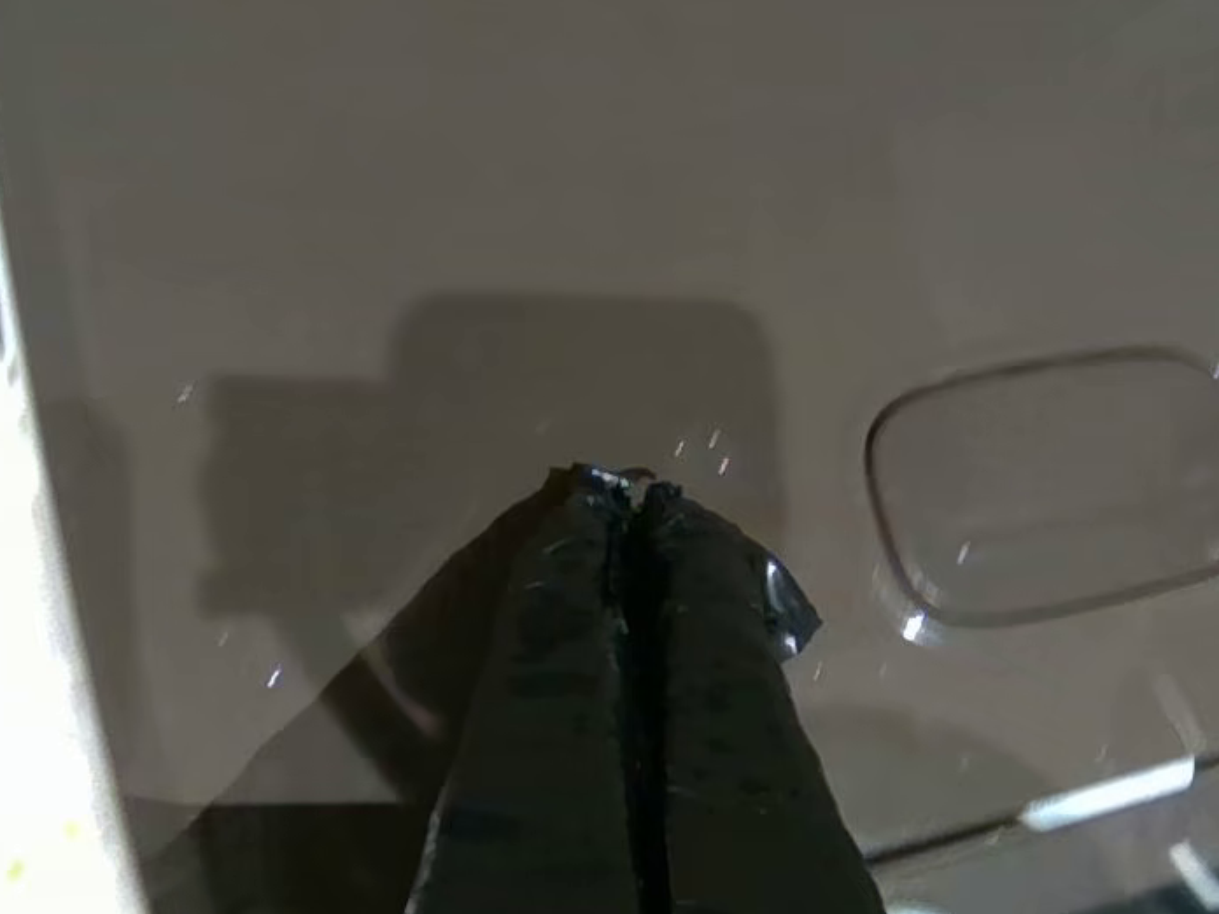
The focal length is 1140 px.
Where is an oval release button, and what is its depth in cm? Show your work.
Position in the image: (1065, 487)
Opposite edges: (1038, 358), (1094, 609)
Span in pixels = sqrt((1094 - 1038)^2 + (609 - 358)^2) = 257 px
Physical span: about 3.9 cm
Distance from the camera = focal length * physical span / span in pixels = 1140 * 3.9 / 257 = 17.3 cm
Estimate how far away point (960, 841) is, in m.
0.156
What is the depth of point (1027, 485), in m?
0.170
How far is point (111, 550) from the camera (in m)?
0.138
